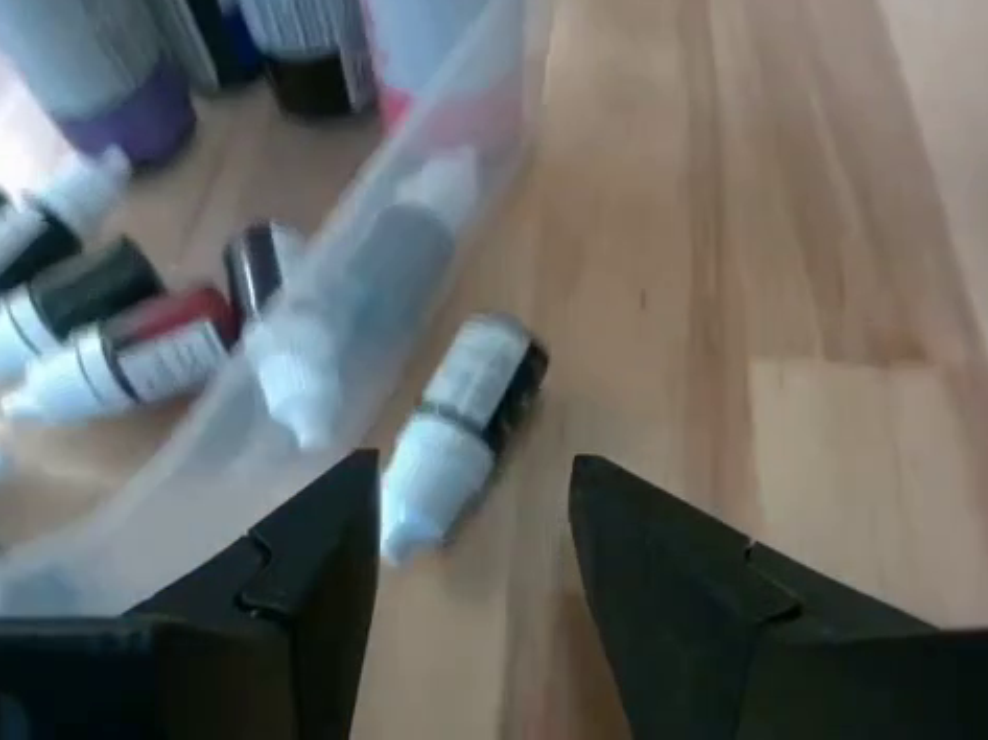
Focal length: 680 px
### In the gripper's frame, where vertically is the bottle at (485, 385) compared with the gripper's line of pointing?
7 mm up

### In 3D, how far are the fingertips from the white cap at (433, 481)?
~17 mm

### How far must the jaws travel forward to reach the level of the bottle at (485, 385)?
~28 mm

